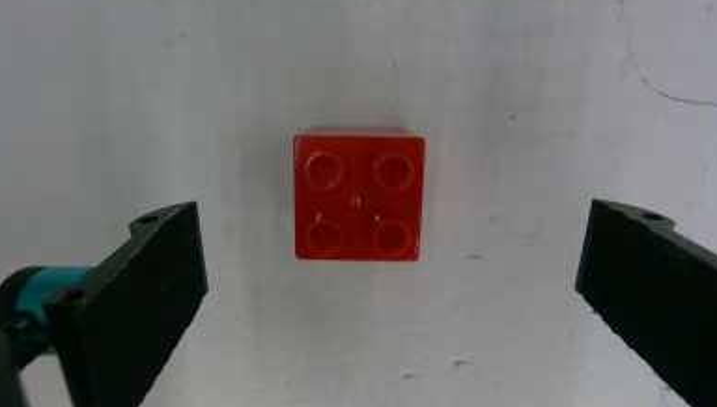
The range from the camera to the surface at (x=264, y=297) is 14.3 centimeters.
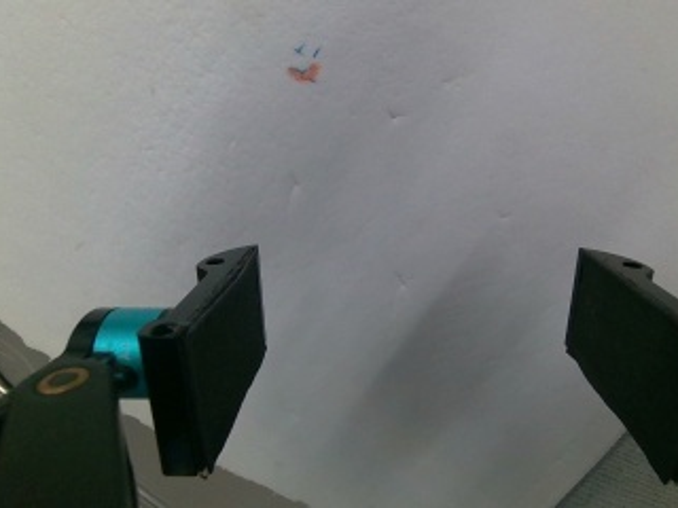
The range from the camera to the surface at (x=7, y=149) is 15.2 centimeters.
